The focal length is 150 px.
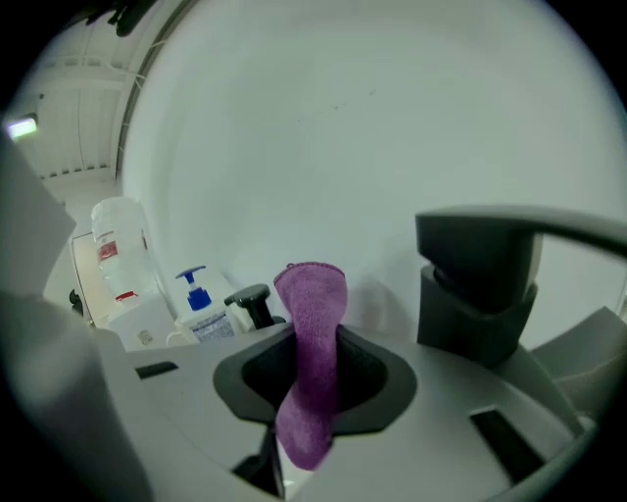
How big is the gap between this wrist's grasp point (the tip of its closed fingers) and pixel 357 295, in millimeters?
51

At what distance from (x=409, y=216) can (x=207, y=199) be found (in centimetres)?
24.3

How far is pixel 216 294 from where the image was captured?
0.774 ft

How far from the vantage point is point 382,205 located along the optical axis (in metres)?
0.10

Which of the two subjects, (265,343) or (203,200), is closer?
(265,343)

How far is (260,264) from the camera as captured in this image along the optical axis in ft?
0.54

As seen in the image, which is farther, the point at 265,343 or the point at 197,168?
the point at 197,168

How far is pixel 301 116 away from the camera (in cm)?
10.2

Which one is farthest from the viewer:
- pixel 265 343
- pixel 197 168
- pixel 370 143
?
pixel 197 168

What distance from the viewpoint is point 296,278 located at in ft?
0.33

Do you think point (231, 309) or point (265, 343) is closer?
point (265, 343)

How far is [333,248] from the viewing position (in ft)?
0.41

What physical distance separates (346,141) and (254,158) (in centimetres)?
9.3

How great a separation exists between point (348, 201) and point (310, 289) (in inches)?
2.80

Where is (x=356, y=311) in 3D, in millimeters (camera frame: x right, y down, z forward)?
(39, 57, 132)

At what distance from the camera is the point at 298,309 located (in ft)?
0.30

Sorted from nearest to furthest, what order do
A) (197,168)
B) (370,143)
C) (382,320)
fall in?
(370,143) < (382,320) < (197,168)

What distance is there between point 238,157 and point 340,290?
17.2cm

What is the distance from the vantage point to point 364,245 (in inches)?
4.47

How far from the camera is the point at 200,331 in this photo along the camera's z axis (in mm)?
157

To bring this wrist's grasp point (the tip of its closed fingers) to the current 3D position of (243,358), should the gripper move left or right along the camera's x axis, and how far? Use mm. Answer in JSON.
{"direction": "left", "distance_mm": 24}

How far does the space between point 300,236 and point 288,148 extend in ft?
0.27

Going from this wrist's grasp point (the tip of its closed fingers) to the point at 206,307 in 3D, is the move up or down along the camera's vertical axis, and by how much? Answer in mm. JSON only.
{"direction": "down", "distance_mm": 24}

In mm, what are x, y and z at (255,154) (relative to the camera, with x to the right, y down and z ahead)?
(-61, -99, 129)

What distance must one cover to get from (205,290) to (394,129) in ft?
0.90

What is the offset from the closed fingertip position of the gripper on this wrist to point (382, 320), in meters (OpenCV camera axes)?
(0.070, 0.011, 0.018)

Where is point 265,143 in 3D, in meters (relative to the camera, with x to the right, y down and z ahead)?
(-0.048, -0.104, 0.121)
